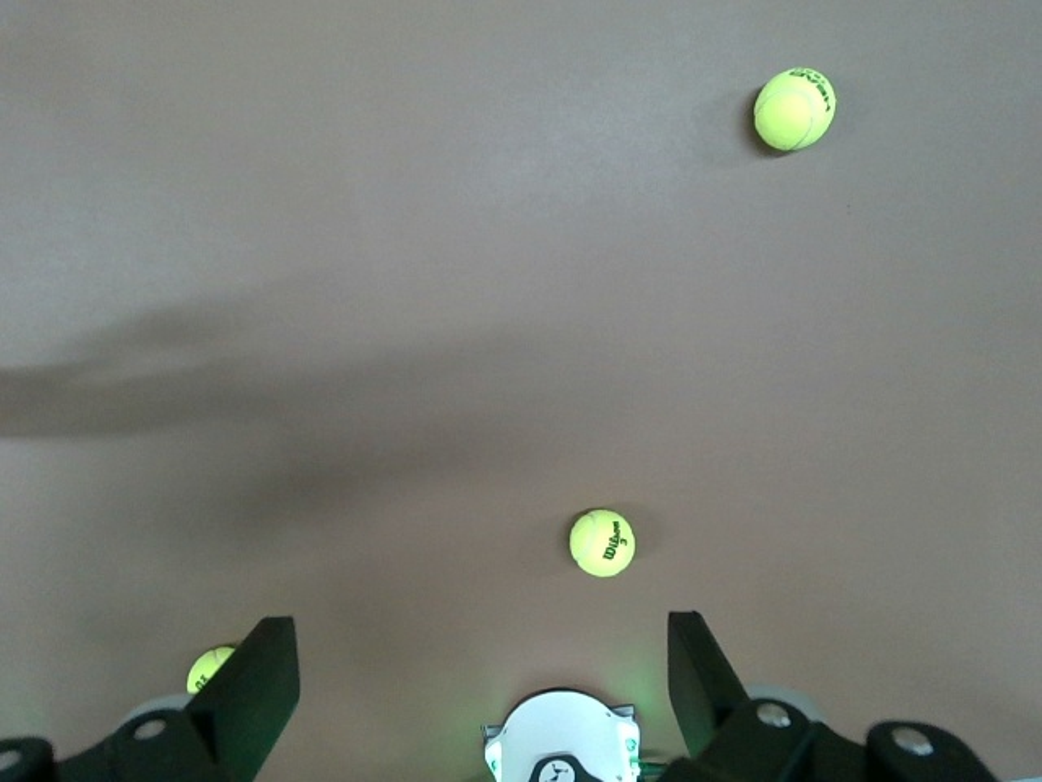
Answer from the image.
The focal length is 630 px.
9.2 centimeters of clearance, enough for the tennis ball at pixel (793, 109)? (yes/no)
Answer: yes
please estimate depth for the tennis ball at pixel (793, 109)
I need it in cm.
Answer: 53.8
